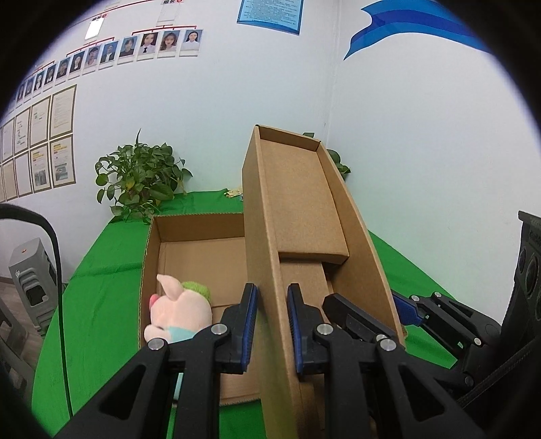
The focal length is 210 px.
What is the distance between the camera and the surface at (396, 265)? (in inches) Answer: 24.5in.
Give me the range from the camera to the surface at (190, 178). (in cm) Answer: 101.4cm.
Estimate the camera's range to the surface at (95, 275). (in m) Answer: 0.395m.
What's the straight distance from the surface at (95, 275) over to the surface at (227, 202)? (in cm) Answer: 68.0cm.
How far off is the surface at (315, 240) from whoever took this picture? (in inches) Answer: 5.3in.
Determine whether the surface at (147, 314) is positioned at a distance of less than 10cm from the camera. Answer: No.
